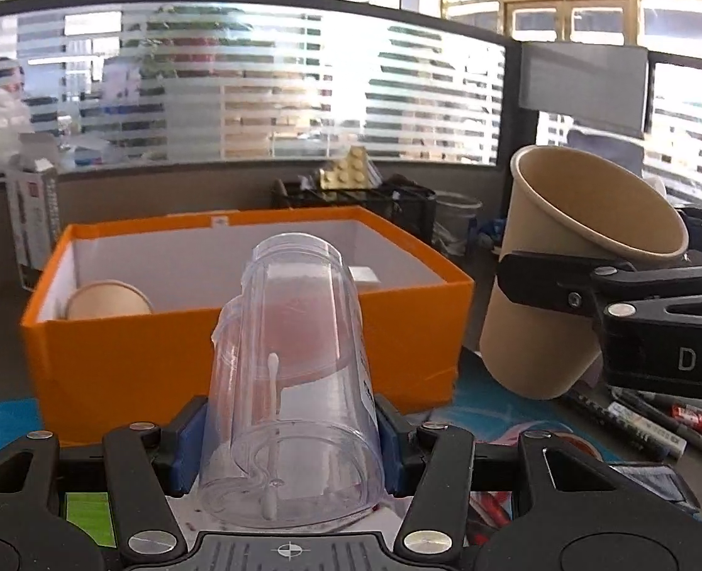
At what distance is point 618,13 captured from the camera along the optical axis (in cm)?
321.0

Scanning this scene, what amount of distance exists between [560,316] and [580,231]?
0.127 feet

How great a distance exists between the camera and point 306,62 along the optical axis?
0.537m

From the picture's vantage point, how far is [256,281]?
0.136 m

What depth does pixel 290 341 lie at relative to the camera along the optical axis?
0.117 meters

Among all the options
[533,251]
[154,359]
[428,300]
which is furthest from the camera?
[428,300]

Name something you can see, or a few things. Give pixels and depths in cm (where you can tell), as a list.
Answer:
- clear plastic cup (292, 393)
- orange box (144, 371): 23.7 cm

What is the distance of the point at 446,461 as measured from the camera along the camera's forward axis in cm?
8.8

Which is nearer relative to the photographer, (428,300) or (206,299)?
(428,300)

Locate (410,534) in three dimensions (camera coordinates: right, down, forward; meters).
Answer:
(0.010, 0.037, 0.064)

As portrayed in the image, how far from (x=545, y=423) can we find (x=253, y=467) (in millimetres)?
300

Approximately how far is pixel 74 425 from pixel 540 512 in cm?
25.9

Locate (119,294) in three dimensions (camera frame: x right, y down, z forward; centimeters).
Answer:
(-17.1, 0.6, 31.7)

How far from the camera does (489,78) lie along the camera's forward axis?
66.5 cm

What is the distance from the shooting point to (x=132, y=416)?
9.63 inches

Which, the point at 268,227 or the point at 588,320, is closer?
the point at 588,320

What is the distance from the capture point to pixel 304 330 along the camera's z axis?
12.0 centimetres

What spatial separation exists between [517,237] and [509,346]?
0.050 meters
